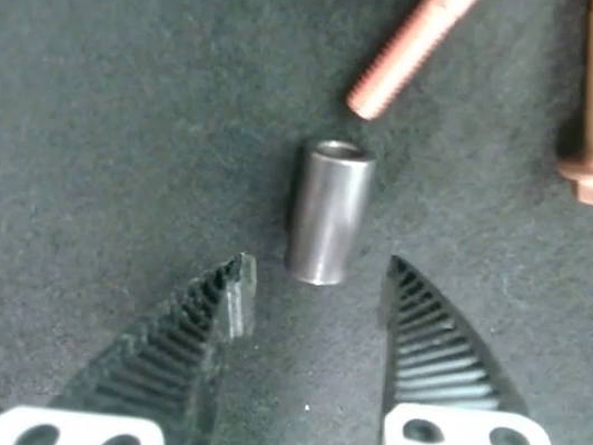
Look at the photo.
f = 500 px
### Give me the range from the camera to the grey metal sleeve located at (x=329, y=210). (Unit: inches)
4.9 inches from the camera.

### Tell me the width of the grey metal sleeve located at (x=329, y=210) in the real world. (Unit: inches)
I'd put it at 0.7 inches.

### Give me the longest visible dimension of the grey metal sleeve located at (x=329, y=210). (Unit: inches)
It measures roughly 1.5 inches.

